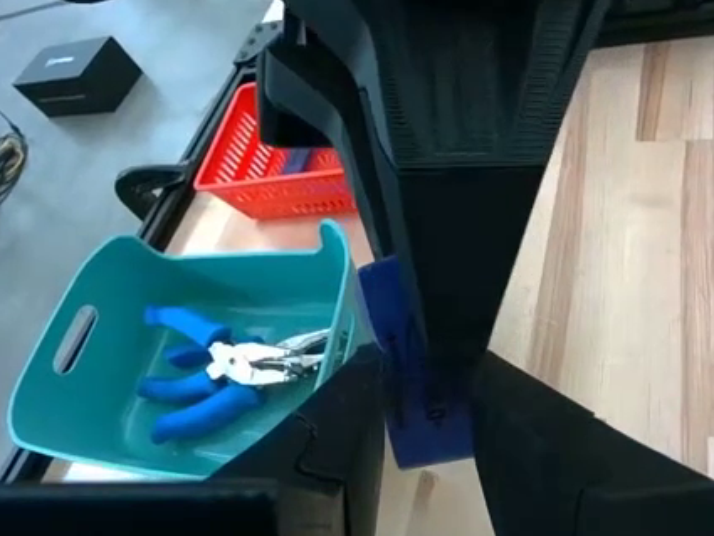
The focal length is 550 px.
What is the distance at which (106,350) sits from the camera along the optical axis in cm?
36.9

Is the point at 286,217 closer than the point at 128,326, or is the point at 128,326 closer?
the point at 128,326

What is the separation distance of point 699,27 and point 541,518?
41.3 cm

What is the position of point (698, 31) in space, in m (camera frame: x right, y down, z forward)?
(0.235, -0.163, 0.365)

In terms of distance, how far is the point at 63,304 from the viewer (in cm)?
35.0

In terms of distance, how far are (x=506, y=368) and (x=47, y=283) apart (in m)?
2.201

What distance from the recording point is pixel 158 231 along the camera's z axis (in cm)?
47.0

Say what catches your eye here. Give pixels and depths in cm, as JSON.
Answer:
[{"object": "block", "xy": [414, 410], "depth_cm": 10.5}, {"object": "teal bin", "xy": [88, 326], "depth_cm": 36.0}]

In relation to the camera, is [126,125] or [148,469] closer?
[148,469]

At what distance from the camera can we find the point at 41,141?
2.567 meters

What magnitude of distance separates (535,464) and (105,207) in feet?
7.450

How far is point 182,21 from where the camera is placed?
269.0 cm

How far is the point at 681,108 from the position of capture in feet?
1.110

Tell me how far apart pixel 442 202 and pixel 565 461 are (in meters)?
0.044

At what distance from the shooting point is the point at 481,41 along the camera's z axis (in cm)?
8.7

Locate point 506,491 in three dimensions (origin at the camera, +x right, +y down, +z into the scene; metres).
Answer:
(0.022, 0.033, 0.080)

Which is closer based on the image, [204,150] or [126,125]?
[204,150]

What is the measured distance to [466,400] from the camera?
0.343 ft
